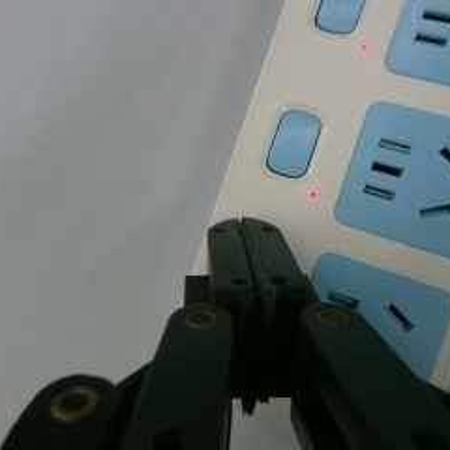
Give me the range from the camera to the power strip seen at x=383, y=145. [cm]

10.8 centimeters

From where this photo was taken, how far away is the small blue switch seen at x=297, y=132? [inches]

4.4 inches

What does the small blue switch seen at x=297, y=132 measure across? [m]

0.011 meters

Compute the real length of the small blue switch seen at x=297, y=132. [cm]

1.8 centimeters

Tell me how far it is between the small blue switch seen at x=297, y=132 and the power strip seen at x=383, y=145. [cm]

2.3 centimeters

